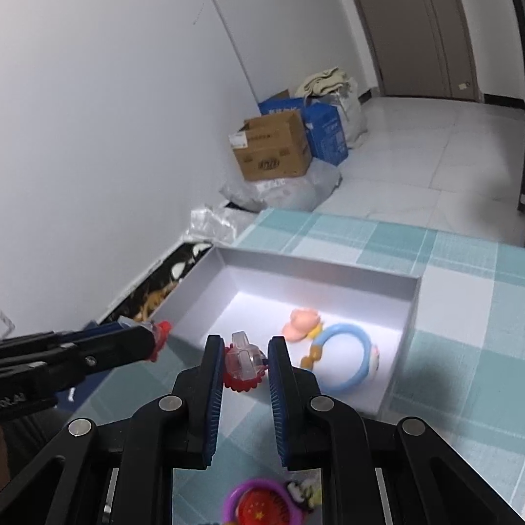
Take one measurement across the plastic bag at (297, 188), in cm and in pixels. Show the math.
Actual span ≈ 43.9 cm
Edge pixels: (238, 206), (340, 176)
Span in the image = √((340 − 238)² + (206 − 176)²) = 106 px
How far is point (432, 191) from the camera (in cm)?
98.3
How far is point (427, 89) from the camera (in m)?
1.722
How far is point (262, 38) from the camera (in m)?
1.156
